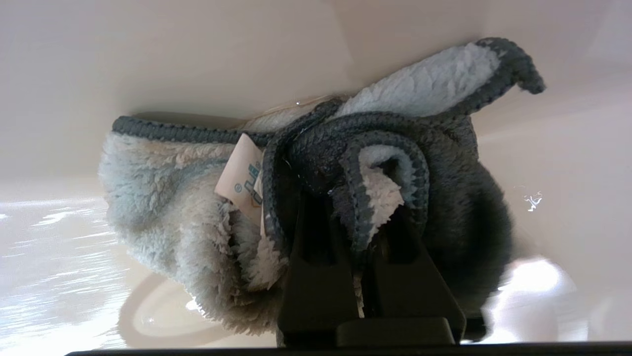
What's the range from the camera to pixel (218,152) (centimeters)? 13.0 centimeters.
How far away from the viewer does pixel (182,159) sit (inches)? 5.0 inches.
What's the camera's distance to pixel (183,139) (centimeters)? 12.6 centimeters.
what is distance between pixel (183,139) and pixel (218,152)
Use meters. 0.014 meters.
